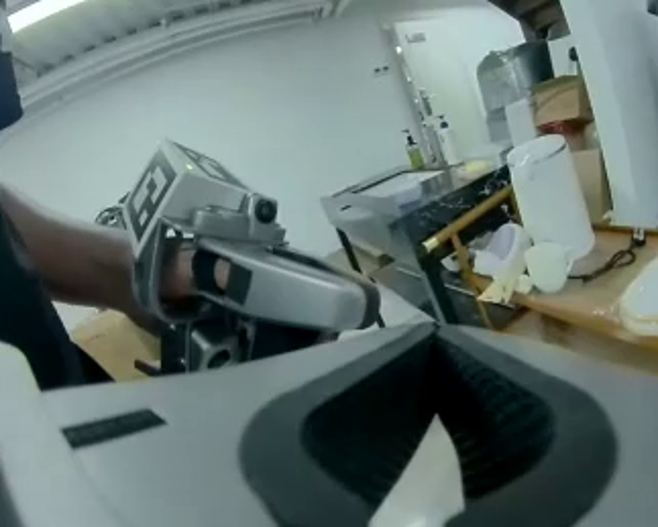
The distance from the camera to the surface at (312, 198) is 11 feet.
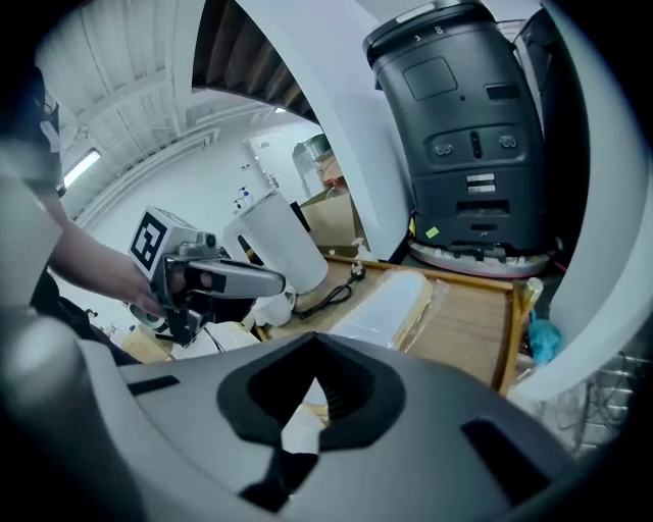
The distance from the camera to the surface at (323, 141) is 5 feet.
